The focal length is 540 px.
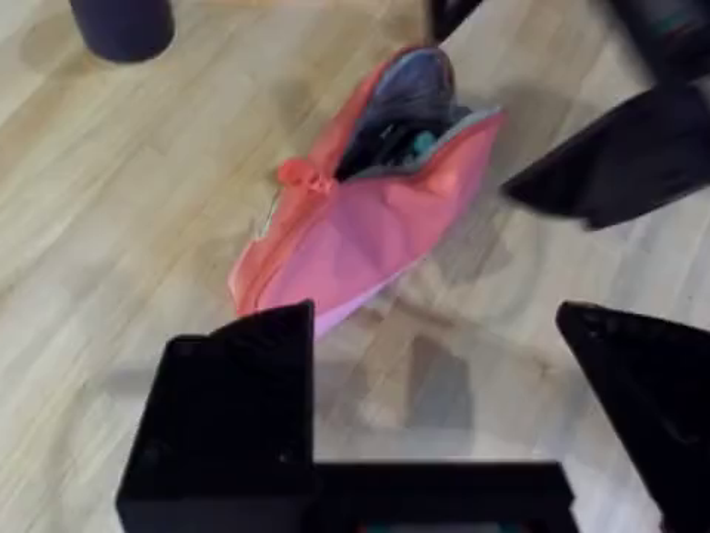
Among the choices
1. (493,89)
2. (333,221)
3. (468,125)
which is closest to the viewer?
(333,221)

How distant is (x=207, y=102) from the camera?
42.4 centimetres

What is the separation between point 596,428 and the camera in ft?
1.324

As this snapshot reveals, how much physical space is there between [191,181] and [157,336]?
0.120 m

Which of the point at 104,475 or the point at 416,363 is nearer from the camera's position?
the point at 104,475

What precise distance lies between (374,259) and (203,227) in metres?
0.131

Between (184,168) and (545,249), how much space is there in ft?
0.950

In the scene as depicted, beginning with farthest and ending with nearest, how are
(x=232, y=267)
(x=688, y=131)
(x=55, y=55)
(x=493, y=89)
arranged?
1. (x=493, y=89)
2. (x=55, y=55)
3. (x=232, y=267)
4. (x=688, y=131)

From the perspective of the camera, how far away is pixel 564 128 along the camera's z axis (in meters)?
0.481

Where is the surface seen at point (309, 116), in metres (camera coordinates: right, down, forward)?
(-0.037, -0.122, 0.437)

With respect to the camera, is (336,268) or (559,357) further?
(559,357)

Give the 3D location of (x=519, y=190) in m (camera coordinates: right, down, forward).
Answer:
(0.083, -0.039, 0.281)

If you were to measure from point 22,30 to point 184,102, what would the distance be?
142mm

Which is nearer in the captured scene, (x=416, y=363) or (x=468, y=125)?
(x=468, y=125)

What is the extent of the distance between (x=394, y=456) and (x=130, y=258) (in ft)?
0.756

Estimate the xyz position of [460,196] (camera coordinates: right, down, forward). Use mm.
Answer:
(72, -48, 379)

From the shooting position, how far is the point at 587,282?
439mm

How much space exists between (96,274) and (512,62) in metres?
0.391

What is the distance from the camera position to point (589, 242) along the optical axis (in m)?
0.450

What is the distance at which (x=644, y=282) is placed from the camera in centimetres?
44.9

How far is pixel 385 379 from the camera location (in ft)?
1.258

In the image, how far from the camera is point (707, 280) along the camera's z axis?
1.509 feet

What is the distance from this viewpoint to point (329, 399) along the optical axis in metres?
0.372
